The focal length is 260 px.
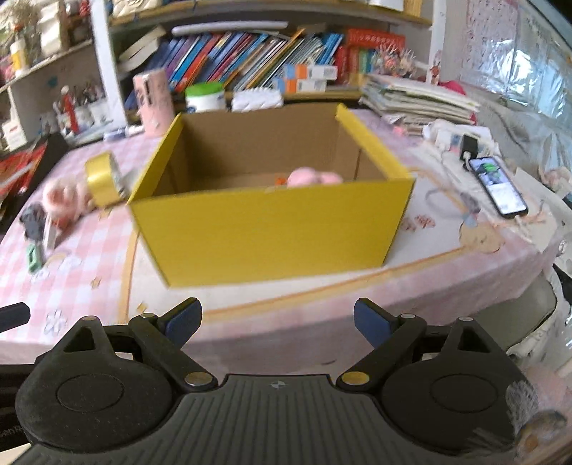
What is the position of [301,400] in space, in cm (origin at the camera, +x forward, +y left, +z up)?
(4.9, -0.6, -3.5)

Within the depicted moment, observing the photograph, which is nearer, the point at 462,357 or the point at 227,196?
the point at 462,357

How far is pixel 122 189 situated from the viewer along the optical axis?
381 mm

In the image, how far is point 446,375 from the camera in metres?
0.050

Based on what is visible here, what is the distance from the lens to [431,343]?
76 millimetres

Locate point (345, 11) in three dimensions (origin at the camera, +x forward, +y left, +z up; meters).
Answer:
(0.580, -0.214, 0.691)

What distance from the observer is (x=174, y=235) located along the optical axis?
22.1 cm

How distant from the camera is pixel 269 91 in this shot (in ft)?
2.025

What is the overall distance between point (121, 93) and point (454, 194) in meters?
0.817

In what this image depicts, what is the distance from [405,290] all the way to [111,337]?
28.4 centimetres

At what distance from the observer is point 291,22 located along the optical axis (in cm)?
62.4

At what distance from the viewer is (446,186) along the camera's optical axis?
0.420 metres

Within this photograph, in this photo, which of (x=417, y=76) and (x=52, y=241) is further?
(x=417, y=76)

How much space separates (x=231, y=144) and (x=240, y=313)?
0.835ft

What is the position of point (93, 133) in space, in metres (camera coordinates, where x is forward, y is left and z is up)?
(0.677, 0.593, 0.338)

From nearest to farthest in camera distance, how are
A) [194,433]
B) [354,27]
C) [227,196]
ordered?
[194,433], [227,196], [354,27]

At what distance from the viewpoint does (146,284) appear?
28.2 cm

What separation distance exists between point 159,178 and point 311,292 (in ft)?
0.658

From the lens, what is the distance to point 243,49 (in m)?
0.616

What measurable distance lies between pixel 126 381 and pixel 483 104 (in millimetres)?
1385

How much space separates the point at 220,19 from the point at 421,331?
2.765 ft

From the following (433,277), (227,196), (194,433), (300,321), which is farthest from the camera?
(433,277)

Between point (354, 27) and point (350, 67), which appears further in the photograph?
point (350, 67)
